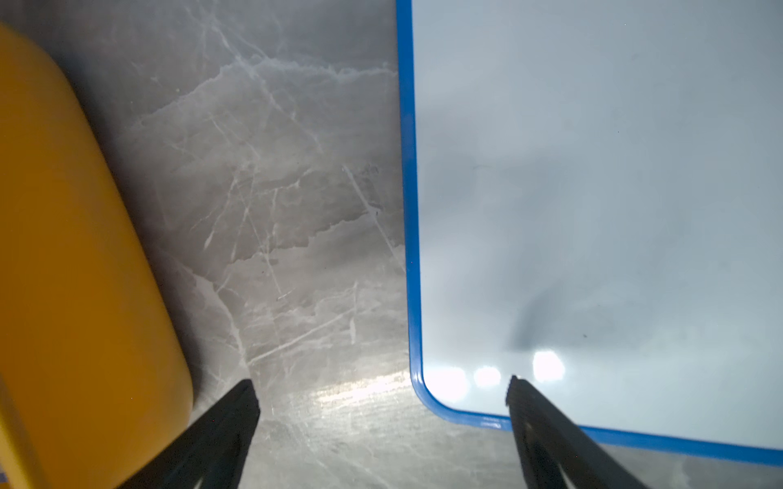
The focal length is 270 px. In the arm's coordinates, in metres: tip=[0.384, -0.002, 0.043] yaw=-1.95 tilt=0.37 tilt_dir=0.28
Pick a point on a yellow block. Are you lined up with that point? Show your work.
Yellow block: at (96, 393)
Going straight down, the gripper lands at: (403, 344)
Offset right in the picture ≈ -0.116 m
Offset up in the picture ≈ -0.011 m
Picture right, in the arm's axes = (cos(yaw), sin(yaw)) = (cos(-1.95), sin(-1.95)) = (-0.370, -0.929)
Picture up, in the arm's axes = (-sin(yaw), cos(yaw)) = (0.929, -0.370)
Move = offset right × picture right + offset up × picture up = -0.116 × (-0.370, -0.929) + (-0.011) × (0.929, -0.370) = (0.033, 0.112) m
New position = tip + move = (0.384, -0.002) + (0.033, 0.112) = (0.417, 0.110) m
Distance to move = √(0.033² + 0.112²) = 0.117 m
Lined up (within 0.02 m)? 0.117 ≥ 0.02, so no
